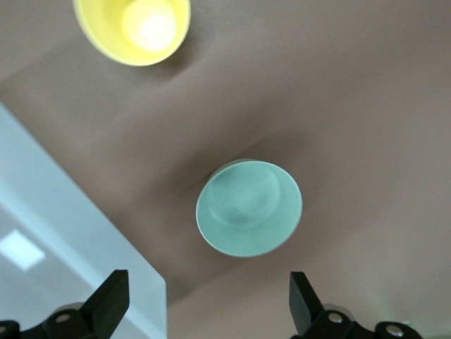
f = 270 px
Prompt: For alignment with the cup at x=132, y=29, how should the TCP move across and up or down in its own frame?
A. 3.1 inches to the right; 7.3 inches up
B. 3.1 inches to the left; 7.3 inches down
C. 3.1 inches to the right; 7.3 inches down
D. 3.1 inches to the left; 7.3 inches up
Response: D. 3.1 inches to the left; 7.3 inches up

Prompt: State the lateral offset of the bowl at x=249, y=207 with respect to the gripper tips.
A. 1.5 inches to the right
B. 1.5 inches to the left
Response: A. 1.5 inches to the right

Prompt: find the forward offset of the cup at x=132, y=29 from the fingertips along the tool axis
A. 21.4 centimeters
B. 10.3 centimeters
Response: B. 10.3 centimeters

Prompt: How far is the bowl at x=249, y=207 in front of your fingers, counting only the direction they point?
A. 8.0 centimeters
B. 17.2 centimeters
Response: B. 17.2 centimeters

